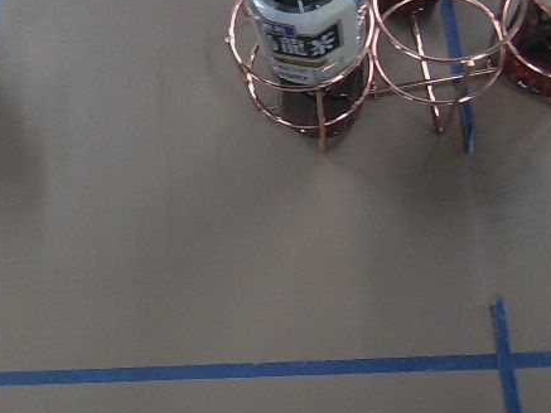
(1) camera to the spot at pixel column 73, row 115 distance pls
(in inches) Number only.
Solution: 19.9
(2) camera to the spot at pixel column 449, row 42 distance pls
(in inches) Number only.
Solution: 18.0
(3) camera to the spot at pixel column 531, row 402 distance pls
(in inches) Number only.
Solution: 15.2
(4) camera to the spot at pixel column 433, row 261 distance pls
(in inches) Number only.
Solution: 16.5
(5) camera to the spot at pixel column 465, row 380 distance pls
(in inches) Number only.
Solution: 15.6
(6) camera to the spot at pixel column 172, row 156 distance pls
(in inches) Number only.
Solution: 18.8
